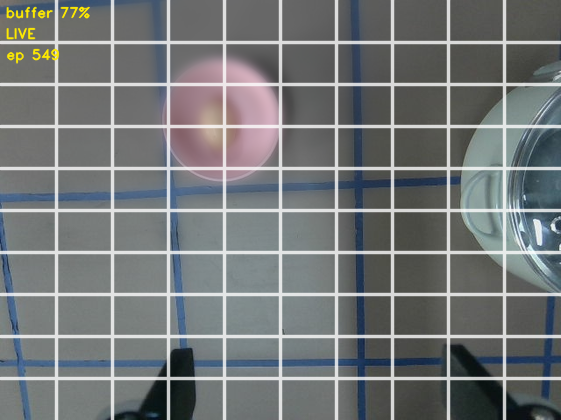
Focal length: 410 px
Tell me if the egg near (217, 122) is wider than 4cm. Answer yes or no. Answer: yes
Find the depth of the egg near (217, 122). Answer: about 47.3cm
